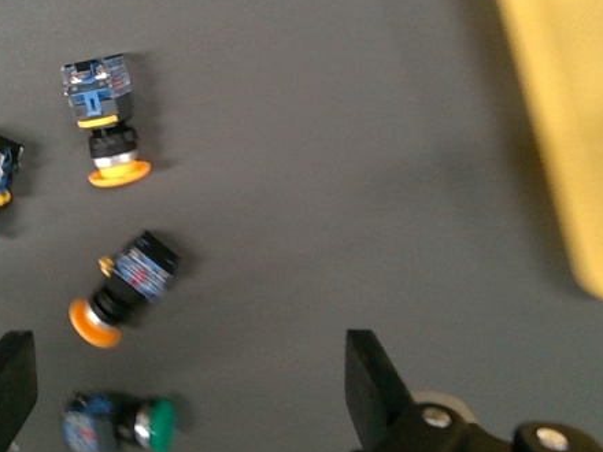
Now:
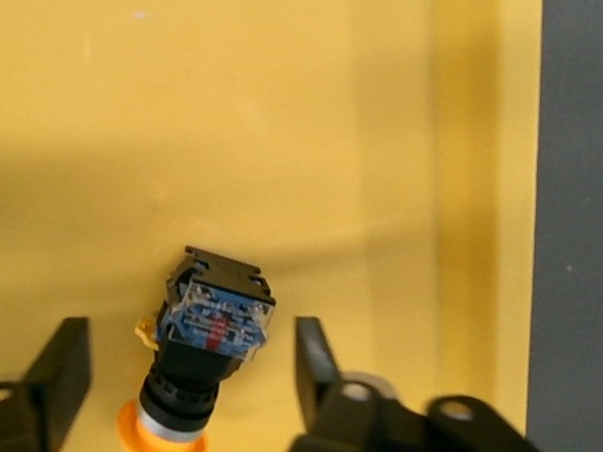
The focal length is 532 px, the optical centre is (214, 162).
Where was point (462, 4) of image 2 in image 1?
out of view
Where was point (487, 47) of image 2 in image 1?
out of view
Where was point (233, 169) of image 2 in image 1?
out of view
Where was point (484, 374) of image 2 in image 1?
out of view
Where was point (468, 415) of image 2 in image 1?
on the gripper
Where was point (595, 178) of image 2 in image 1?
out of view
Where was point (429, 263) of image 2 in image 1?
out of view
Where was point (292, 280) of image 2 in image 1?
out of view
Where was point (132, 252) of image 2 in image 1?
out of view
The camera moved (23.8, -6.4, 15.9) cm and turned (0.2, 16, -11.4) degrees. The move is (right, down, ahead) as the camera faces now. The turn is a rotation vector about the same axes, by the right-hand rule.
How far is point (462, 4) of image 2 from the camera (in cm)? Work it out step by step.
Match in image 1: out of view, so can't triangulate
Depth by eye: about 18.5 cm
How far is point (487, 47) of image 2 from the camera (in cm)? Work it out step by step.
Match in image 1: out of view, so can't triangulate
Depth by eye: about 18.0 cm
